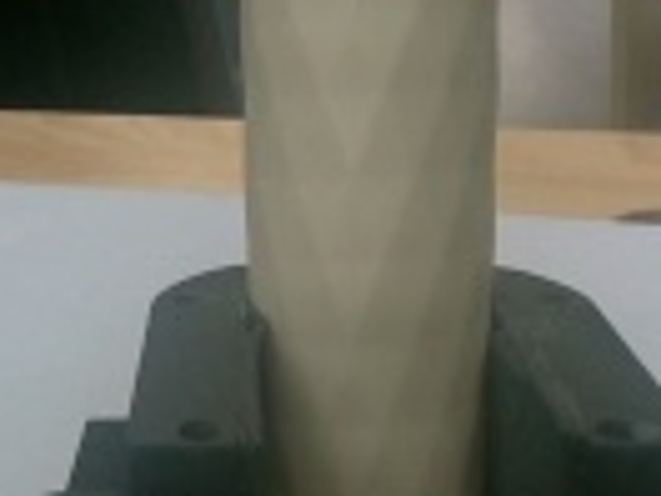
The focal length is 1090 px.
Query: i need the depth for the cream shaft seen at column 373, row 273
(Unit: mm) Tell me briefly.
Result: 86 millimetres or so.
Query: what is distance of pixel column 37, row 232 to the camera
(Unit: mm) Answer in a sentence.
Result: I'd estimate 466 millimetres.
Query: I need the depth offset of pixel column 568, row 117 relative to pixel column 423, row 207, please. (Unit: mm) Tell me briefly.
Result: Looks like 1800 millimetres.
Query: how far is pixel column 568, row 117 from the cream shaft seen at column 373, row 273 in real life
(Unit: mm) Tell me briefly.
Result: About 1856 millimetres.
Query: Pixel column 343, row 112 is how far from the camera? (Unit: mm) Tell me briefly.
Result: Depth: 86 millimetres.
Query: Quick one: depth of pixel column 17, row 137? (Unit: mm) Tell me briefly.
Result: 586 millimetres or so.
